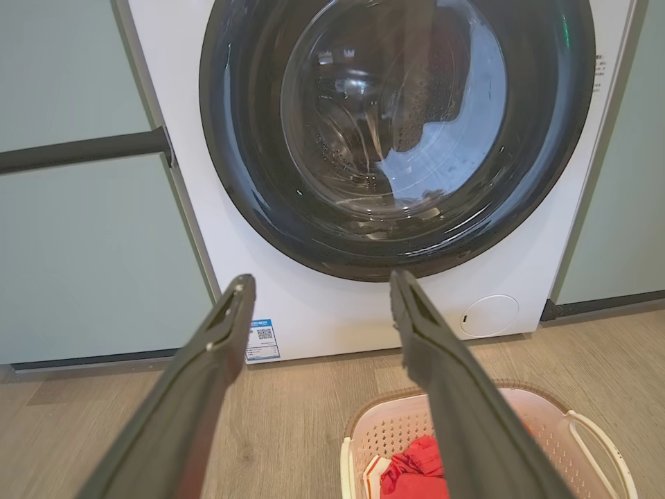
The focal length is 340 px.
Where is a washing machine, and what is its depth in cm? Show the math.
Location: (384, 122)
Edge pixels: (176, 181), (584, 181)
Size in the image = 584 − 176 = 408 px
True size ≈ 61.4 cm
Depth = focal length × true size / size in the image = 340 × 61.4 / 408 = 51.2 cm
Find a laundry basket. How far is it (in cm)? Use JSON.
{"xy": [393, 421], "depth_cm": 48.7}
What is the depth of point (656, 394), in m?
0.58
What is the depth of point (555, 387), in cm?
61.8
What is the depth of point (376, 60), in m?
0.43
